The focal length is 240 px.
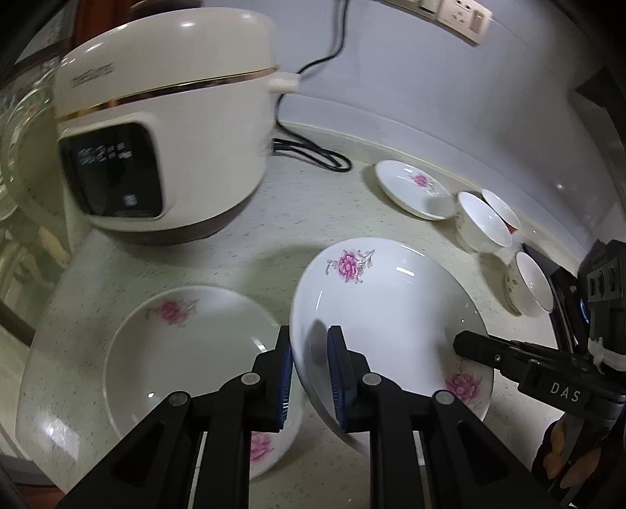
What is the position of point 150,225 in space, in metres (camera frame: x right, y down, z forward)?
(-0.125, -0.034, 0.156)

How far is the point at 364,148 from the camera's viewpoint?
0.375 meters

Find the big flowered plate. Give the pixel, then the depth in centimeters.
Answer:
(391,314), 15.1 centimeters

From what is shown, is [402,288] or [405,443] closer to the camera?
[405,443]

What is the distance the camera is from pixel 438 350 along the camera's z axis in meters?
0.142

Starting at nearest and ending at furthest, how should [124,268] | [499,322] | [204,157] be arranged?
[204,157] < [124,268] < [499,322]

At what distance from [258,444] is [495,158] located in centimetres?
55.2

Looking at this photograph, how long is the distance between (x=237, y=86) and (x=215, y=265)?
15.4cm

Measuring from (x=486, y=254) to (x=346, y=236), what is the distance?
9.80 inches

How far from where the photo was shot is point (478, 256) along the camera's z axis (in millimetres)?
309

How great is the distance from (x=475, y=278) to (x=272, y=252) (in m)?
0.267

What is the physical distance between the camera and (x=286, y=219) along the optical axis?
0.267 m

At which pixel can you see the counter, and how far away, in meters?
(313, 203), 0.293 meters

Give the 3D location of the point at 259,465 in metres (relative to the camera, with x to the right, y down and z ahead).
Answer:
(-0.033, 0.126, 0.116)

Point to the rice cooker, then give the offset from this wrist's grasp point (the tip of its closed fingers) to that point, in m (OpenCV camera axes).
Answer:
(165, 118), offset (-0.088, -0.127, -0.024)

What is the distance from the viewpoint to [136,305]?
170 mm

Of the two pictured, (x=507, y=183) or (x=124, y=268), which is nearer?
(x=124, y=268)

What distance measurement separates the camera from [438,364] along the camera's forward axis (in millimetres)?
136

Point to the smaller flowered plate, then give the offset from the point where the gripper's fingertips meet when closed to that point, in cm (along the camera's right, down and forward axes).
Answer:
(175, 352), offset (-9.5, 2.3, 1.4)

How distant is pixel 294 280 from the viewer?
0.220 meters

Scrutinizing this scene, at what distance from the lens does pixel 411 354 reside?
14.2cm
